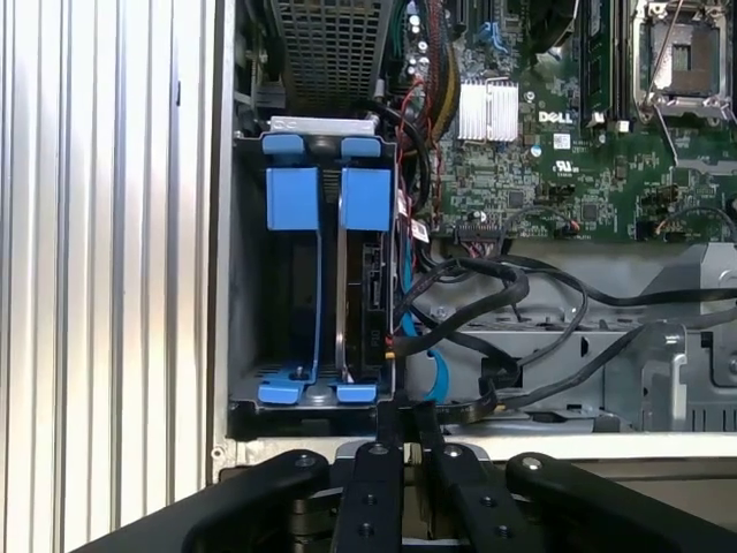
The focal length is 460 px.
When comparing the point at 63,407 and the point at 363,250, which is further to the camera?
the point at 63,407

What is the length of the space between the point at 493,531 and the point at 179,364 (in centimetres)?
30.4

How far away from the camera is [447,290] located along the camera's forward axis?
345mm

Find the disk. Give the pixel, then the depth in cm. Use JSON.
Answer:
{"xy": [369, 295], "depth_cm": 19.9}

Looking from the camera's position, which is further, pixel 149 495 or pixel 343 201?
pixel 149 495

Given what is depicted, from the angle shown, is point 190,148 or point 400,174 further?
point 190,148

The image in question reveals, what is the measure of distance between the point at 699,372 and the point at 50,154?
1.495ft

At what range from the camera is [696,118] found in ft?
1.158

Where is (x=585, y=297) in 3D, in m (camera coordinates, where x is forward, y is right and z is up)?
(0.338, 0.162, -0.011)

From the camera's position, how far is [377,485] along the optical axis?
0.299 feet

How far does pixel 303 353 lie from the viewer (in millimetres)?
320

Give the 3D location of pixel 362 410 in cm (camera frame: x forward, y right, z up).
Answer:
(19.4, -0.2, -5.4)

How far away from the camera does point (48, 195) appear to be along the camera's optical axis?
1.073 ft

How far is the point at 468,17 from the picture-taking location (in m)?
0.337

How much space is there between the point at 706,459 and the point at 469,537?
6.98 inches

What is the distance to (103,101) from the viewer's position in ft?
1.095

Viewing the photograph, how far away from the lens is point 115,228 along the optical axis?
332 millimetres

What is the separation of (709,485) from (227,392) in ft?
0.673
